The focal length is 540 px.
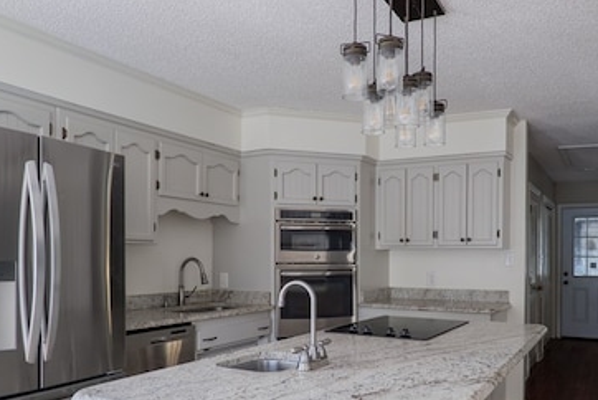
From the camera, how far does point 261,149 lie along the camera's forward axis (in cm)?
434

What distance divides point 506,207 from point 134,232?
2.79 m

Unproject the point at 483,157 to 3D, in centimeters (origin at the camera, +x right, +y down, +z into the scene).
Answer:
(148, -33, 424)

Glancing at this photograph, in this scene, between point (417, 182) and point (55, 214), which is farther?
point (417, 182)

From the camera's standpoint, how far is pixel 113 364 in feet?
8.45

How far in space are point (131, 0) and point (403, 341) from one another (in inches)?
76.8

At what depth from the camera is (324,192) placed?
436 centimetres

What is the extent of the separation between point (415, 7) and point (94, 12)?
1.49 m

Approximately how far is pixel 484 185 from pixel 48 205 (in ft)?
10.3

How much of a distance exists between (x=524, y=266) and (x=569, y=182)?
13.8 feet

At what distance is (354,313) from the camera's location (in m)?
4.33

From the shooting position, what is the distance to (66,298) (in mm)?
2371

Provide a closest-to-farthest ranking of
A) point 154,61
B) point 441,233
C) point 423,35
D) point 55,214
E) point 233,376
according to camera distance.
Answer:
1. point 233,376
2. point 55,214
3. point 423,35
4. point 154,61
5. point 441,233

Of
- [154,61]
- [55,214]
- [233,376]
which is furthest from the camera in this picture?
[154,61]

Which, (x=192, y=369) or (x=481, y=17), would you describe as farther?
(x=481, y=17)

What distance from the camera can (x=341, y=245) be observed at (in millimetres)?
4353

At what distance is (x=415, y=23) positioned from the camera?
2688 mm

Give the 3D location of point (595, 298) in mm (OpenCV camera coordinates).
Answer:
(4307, 1421, 7324)

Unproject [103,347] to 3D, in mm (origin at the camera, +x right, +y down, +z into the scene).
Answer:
(-900, 692, 2520)

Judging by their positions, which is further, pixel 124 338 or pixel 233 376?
pixel 124 338

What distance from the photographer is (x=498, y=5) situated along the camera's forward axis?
2.45 m

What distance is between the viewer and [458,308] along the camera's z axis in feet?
12.9

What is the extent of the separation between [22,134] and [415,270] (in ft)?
11.1
